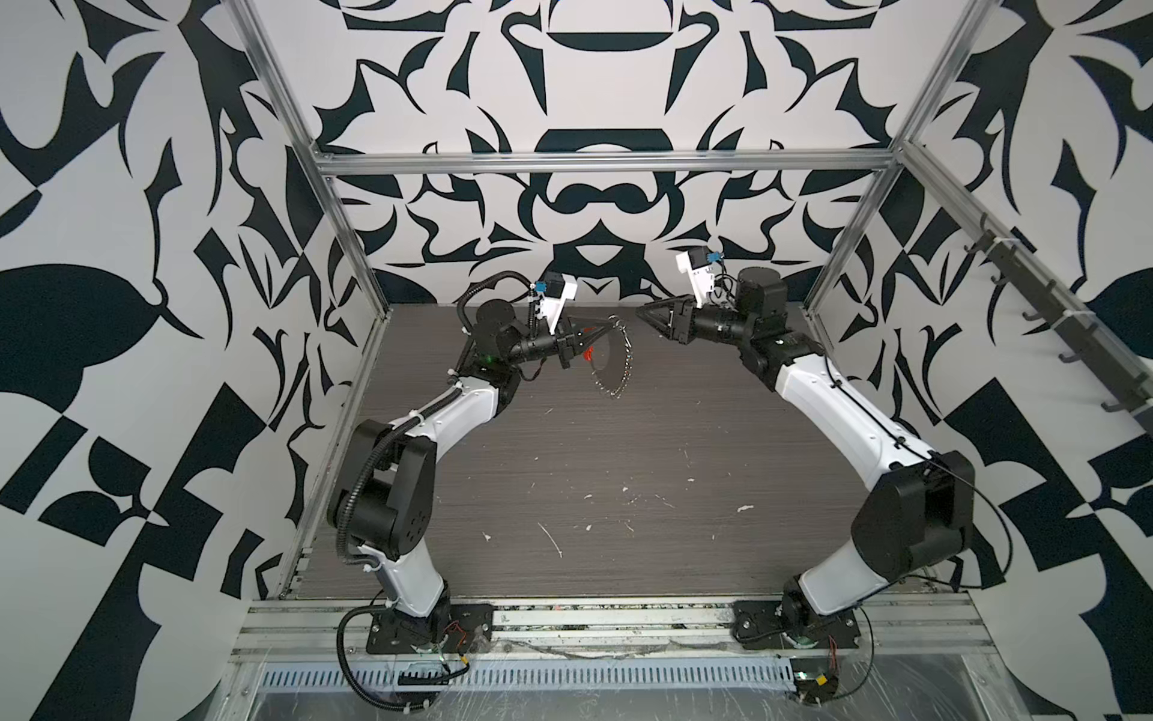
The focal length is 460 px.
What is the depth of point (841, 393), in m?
0.540
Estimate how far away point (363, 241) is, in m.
1.131
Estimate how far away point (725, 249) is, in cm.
116.2
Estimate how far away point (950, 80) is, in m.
0.828
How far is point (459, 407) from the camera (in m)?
0.590
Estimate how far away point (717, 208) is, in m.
1.076
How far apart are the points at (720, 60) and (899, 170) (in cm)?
46.2
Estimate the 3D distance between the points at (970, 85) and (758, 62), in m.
0.361
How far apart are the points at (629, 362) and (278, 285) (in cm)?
68.7
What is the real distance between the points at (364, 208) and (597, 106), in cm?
58.0
